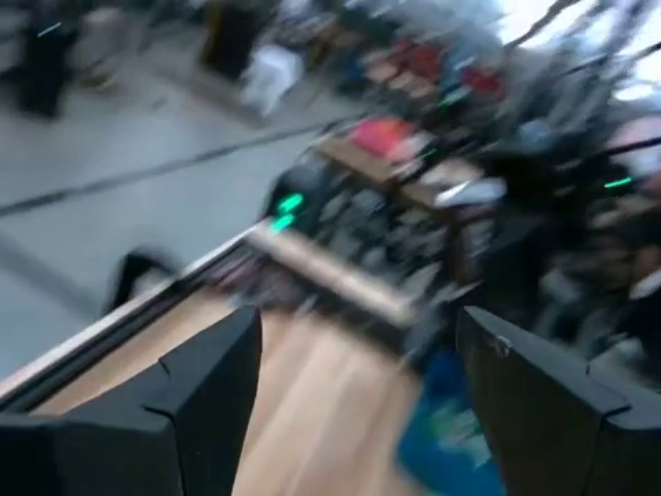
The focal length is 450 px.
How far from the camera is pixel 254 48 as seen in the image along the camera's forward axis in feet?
17.52

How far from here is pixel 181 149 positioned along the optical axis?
3.37 metres

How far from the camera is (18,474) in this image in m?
0.03

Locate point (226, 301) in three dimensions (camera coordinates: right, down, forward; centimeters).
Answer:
(-14.8, 7.6, 63.3)

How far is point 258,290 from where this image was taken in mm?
665

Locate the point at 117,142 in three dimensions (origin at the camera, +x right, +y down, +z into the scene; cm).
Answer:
(-145.8, -72.1, 302.4)

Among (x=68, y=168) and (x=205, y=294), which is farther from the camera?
(x=68, y=168)

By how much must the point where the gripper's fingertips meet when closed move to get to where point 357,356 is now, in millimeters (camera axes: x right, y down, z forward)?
(30, 138, 541)

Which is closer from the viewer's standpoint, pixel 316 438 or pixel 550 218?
pixel 550 218

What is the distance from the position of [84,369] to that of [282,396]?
0.709ft

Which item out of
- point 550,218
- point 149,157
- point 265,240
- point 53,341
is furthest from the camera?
point 149,157

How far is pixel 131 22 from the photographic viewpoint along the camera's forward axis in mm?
5067

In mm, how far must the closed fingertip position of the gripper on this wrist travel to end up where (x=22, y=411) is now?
407

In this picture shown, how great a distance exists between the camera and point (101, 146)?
2.89 meters

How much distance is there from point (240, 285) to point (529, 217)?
0.42 metres

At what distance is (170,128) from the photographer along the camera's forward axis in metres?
3.63

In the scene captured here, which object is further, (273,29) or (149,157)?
(273,29)

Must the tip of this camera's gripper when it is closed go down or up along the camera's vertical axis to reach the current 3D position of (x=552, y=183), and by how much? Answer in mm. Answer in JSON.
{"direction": "up", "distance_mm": 71}

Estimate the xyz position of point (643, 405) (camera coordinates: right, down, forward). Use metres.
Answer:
(0.044, 0.022, 0.063)

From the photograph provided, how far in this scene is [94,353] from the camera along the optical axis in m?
0.46

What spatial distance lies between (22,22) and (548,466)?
352.4 cm

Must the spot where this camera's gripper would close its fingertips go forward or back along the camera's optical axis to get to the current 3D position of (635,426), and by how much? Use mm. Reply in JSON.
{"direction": "back", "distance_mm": 53}

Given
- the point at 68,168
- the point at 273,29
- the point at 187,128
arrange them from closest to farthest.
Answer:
the point at 68,168 < the point at 187,128 < the point at 273,29

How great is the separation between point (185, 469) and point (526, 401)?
57 millimetres

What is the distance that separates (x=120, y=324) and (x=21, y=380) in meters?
0.12

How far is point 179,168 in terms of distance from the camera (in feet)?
10.09

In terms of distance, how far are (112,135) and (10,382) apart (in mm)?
3089
